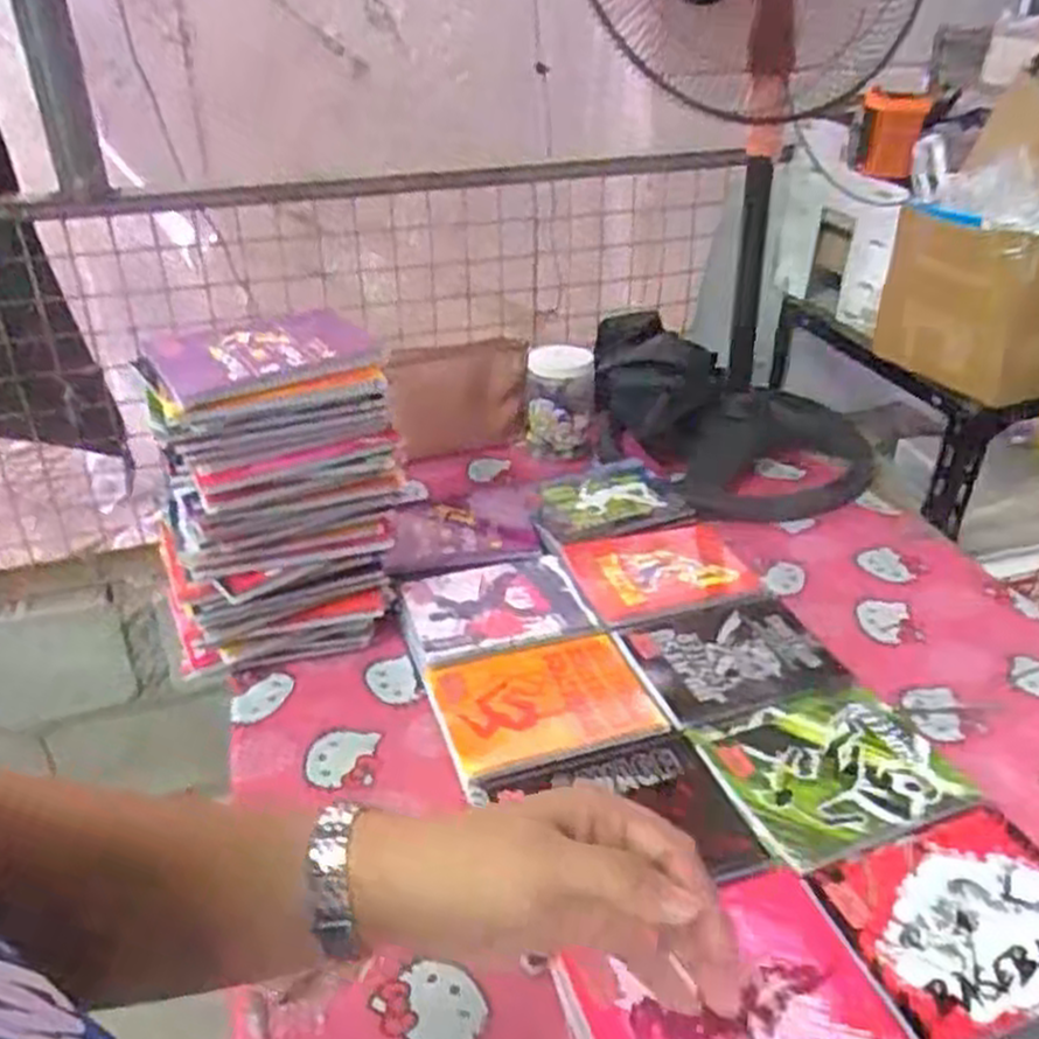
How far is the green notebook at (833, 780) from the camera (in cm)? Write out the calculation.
Opposite edges: (687, 732), (979, 800)
True size ≈ 26.8 cm
Size in pixels = √((979 - 687)² + (800 - 732)²) = 300 px
Focal length ≈ 930 px
Distance from the camera = focal length × true size / size in pixels = 930 × 26.8 / 300 = 83.1 cm
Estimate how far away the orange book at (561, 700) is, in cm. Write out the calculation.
Opposite edges: (442, 734), (639, 678)
True size ≈ 20.3 cm
Size in pixels = √((639 - 442)² + (734 - 678)²) = 205 px
Distance from the camera = focal length × true size / size in pixels = 930 × 20.3 / 205 = 92.1 cm
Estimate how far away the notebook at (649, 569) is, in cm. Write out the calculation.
Opposite edges: (560, 549), (761, 590)
True size ≈ 24.4 cm
Size in pixels = √((761 - 560)² + (590 - 549)²) = 205 px
Distance from the camera = focal length × true size / size in pixels = 930 × 24.4 / 205 = 110.7 cm
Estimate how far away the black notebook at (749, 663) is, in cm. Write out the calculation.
Opposite edges: (620, 633), (851, 681)
True size ≈ 24.4 cm
Size in pixels = √((851 - 620)² + (681 - 633)²) = 236 px
Distance from the camera = focal length × true size / size in pixels = 930 × 24.4 / 236 = 96.2 cm
